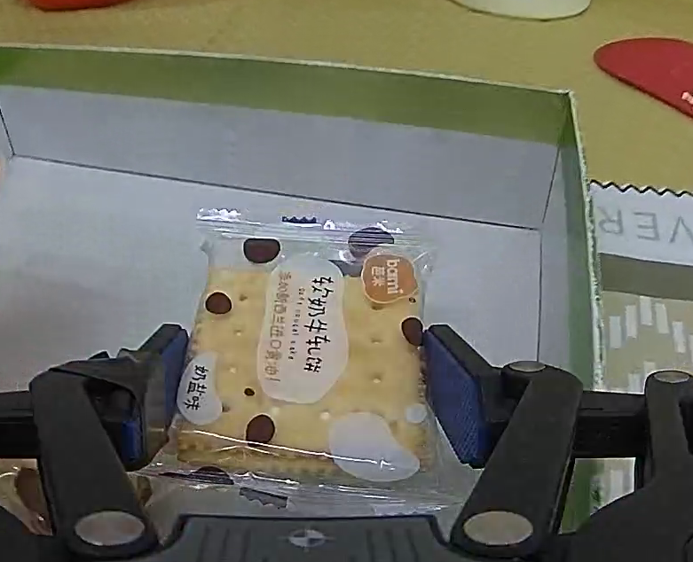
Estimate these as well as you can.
estimated depth of the open green cardboard box at (577, 219) (centimeters) = 19.4
estimated depth of the spotted cracker packet at (307, 353) (centimeters) = 14.8
estimated depth of the surface at (27, 277) (centimeters) = 26.1
estimated depth of the surface at (604, 183) (centimeters) = 30.6
